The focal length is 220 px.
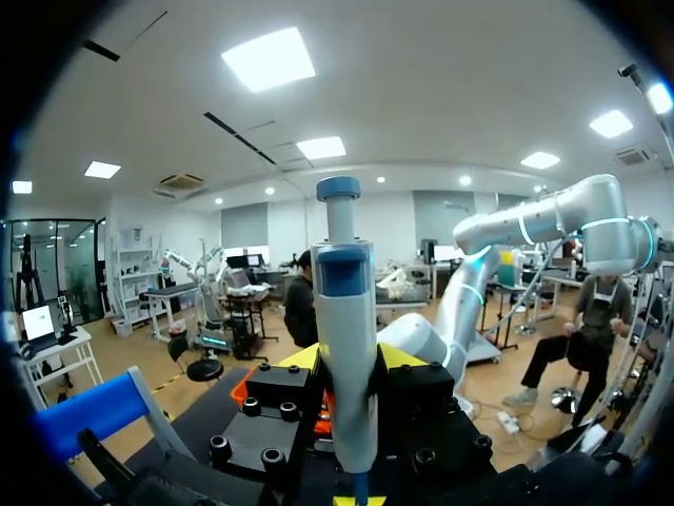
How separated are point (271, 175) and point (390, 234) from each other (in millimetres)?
2994

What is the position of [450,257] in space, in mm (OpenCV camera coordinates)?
(2418, -148, 4926)

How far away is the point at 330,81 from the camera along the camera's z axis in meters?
1.465

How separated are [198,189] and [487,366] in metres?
5.433

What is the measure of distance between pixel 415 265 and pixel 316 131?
143.41 inches

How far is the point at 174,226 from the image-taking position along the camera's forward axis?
13.299 feet

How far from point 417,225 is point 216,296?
14.752 ft

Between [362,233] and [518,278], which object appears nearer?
[518,278]

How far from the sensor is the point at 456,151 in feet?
9.475

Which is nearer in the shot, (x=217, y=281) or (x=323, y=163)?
(x=217, y=281)

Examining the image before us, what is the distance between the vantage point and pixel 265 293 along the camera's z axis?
235.4 cm

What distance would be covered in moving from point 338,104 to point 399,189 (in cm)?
336.6

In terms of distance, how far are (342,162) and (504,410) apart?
154.38 inches

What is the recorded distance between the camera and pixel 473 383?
153.7cm

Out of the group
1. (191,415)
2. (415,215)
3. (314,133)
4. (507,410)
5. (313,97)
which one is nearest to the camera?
(191,415)

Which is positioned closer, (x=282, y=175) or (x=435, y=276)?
(x=282, y=175)

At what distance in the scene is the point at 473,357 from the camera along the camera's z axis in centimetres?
180.9

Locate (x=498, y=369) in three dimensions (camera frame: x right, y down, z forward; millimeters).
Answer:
(1456, 1020, 1629)

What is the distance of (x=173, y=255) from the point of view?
2106 millimetres

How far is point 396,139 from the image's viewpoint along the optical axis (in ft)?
8.801

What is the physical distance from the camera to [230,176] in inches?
134.75

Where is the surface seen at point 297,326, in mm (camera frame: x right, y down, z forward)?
(-426, 526, 1810)

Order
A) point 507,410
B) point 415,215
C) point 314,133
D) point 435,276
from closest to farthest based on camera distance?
point 507,410 → point 314,133 → point 435,276 → point 415,215
